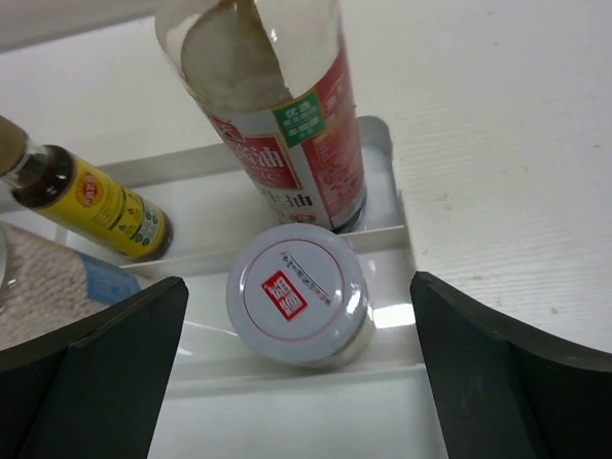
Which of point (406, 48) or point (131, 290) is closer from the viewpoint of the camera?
point (131, 290)

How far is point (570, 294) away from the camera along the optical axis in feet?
0.79

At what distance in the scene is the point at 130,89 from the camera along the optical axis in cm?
37.2

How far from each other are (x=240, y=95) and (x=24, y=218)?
300 millimetres

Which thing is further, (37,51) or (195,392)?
(37,51)

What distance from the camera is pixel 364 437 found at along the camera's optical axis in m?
0.23

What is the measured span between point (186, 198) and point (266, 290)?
165mm

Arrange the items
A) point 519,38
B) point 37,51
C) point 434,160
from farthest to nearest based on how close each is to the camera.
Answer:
point 37,51
point 519,38
point 434,160

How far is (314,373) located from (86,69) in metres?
0.36

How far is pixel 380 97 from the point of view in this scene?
31.4 centimetres

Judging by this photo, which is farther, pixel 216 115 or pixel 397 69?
pixel 397 69

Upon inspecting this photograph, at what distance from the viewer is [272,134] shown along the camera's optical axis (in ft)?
0.50

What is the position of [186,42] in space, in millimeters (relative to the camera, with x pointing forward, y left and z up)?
(136, 40, 63)

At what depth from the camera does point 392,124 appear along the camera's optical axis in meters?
0.30

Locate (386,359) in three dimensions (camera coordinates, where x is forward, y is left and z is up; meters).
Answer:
(0.244, -0.049, -0.079)

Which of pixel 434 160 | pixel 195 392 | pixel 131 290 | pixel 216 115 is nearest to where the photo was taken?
pixel 216 115

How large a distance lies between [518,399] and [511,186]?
9.07 inches

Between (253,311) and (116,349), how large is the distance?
3.17 inches

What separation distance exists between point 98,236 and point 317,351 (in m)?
0.16

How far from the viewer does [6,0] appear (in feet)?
1.37

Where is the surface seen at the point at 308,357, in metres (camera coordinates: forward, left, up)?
(0.165, -0.001, -0.052)

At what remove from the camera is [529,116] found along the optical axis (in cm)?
28.4

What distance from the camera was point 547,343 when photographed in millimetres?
80
